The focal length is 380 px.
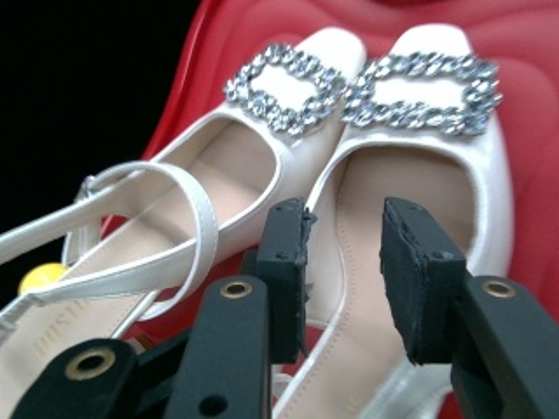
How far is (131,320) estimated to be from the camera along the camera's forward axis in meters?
0.168

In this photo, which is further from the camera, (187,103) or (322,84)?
(187,103)

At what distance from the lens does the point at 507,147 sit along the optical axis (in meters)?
0.156

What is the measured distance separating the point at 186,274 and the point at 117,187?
5.8 cm

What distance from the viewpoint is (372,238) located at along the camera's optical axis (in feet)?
0.557

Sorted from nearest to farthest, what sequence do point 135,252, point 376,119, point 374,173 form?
point 376,119 → point 374,173 → point 135,252

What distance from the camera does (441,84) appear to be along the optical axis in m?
0.145

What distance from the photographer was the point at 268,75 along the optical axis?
182 millimetres

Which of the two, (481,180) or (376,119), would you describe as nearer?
(481,180)

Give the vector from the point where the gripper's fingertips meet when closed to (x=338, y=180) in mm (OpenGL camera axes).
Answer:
(8, 20, -60)

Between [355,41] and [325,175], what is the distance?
73 mm

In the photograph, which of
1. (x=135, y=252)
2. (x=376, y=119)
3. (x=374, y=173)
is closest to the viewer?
(x=376, y=119)

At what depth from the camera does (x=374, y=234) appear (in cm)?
17.0

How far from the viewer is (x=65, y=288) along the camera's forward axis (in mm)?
142

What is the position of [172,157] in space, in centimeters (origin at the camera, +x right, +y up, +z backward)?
(-5.5, 2.7, -20.2)

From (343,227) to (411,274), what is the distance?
9.7 centimetres

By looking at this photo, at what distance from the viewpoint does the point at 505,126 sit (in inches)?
6.25

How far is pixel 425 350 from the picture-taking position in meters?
0.077

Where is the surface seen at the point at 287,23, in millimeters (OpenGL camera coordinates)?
(5, 115, -233)

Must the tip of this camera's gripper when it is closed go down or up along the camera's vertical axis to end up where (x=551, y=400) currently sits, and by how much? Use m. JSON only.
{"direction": "down", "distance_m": 0.018}

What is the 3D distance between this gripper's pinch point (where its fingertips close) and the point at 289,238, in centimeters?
3.0

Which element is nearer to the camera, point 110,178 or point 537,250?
point 537,250

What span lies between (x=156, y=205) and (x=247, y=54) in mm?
114

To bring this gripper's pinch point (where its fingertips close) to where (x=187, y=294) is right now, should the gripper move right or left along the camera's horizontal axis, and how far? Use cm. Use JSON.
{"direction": "left", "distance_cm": 5.6}

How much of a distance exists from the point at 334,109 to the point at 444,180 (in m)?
0.057

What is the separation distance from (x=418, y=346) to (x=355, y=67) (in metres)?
0.137

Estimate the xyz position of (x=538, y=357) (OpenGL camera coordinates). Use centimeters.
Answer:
(3.7, -2.1, -5.1)
